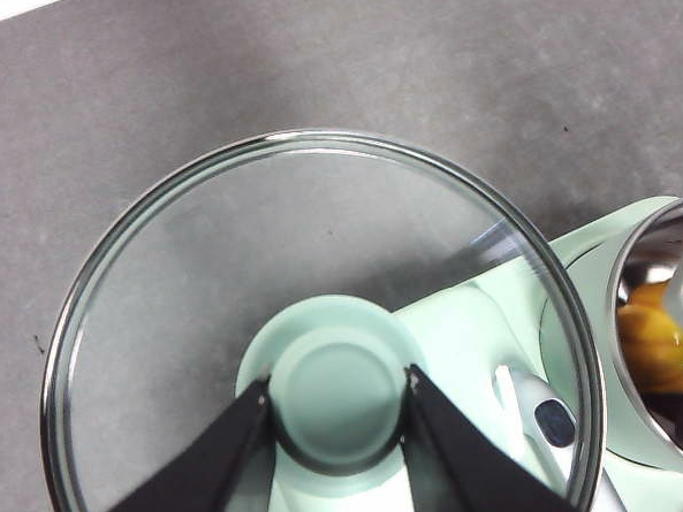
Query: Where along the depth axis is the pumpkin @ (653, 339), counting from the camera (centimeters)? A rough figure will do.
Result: 30 centimeters or so.
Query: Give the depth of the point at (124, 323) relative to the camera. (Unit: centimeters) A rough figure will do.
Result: About 39 centimeters.
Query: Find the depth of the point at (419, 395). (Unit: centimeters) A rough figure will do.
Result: The camera is 10 centimeters from the point at (419, 395).
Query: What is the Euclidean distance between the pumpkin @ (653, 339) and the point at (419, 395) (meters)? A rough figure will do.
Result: approx 0.26 meters
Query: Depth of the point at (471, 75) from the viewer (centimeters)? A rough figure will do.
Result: Roughly 46 centimeters from the viewpoint.
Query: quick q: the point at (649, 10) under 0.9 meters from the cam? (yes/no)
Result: yes
